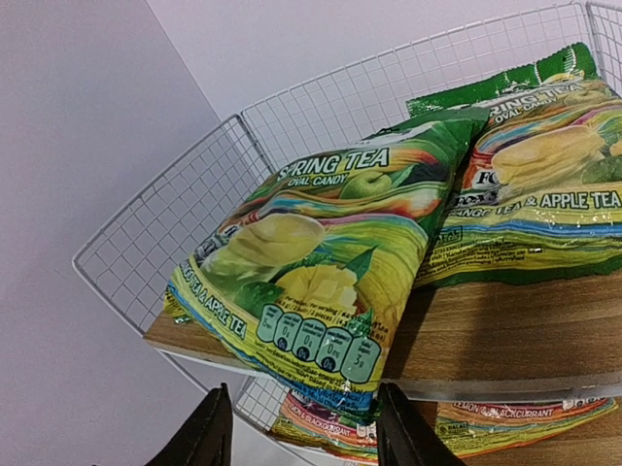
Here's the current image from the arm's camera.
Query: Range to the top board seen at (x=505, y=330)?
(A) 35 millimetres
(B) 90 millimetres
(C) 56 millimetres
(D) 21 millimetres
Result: B
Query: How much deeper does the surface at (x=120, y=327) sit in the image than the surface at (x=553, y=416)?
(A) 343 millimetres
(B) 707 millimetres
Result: A
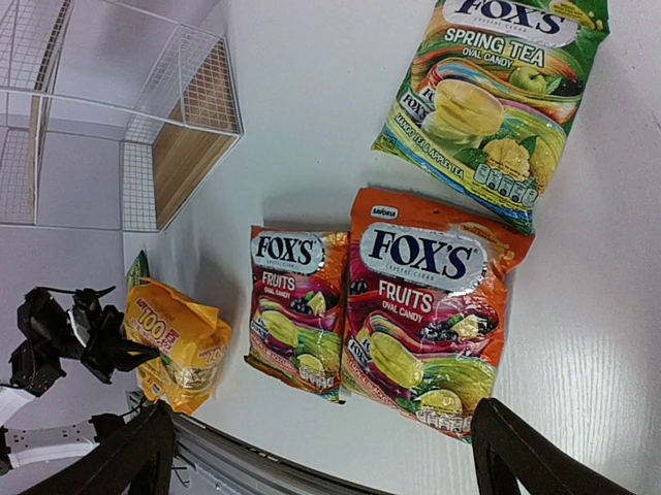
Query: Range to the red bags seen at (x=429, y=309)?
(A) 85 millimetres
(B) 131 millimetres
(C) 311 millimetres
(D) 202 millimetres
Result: D
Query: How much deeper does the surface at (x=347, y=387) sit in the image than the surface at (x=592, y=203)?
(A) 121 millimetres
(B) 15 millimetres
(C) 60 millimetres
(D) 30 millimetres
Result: A
